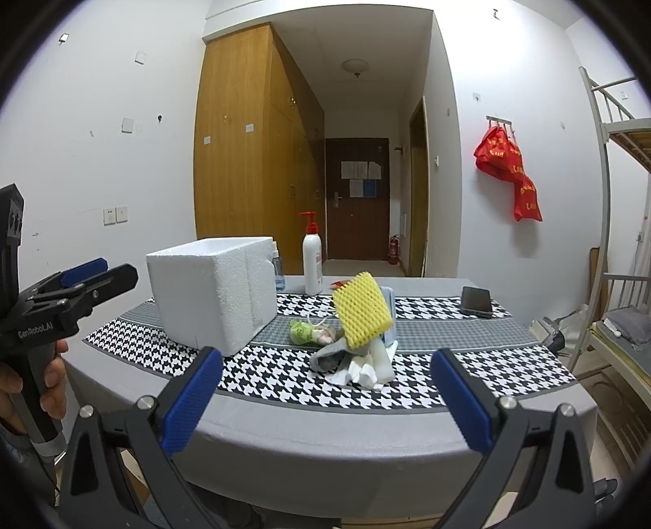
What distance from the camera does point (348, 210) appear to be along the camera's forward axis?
3.986 m

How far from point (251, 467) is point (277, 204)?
1.868 m

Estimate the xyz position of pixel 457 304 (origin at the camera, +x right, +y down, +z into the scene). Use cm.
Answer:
(30.6, 6.3, 52.4)

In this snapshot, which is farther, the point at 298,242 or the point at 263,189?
the point at 298,242

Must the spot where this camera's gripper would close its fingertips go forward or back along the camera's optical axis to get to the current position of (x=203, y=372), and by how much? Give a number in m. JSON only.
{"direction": "back", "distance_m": 0.041}

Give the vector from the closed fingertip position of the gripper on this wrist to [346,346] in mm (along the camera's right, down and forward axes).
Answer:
(25, 55, 192)

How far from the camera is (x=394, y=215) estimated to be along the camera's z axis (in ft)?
12.736

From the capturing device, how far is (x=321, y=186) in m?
3.638

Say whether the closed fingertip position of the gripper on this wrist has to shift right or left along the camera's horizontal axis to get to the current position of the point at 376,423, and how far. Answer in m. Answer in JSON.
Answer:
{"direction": "right", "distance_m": 0.054}

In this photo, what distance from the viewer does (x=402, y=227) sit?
355.1cm

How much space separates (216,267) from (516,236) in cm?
169.5

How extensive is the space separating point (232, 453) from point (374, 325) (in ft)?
0.759

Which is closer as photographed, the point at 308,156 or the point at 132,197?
the point at 132,197

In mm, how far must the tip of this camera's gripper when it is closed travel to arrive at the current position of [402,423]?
177

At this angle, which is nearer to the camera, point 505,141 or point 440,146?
point 505,141

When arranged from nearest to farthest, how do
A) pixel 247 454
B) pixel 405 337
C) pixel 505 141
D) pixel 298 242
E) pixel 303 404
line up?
pixel 247 454 → pixel 303 404 → pixel 405 337 → pixel 505 141 → pixel 298 242

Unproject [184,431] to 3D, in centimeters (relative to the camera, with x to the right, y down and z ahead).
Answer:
(-5.1, 5.5, 6.6)

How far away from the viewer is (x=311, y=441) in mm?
212

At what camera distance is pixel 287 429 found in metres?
0.227

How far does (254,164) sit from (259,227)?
44.3 centimetres

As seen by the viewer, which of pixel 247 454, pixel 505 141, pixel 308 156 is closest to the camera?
pixel 247 454

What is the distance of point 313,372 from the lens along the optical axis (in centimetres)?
32.7

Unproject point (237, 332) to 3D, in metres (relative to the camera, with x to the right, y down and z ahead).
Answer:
(-0.137, 0.086, 0.364)

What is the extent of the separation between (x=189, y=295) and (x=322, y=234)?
3.567 m

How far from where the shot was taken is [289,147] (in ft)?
6.724

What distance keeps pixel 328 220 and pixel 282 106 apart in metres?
2.433

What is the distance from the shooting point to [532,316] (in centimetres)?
136.9
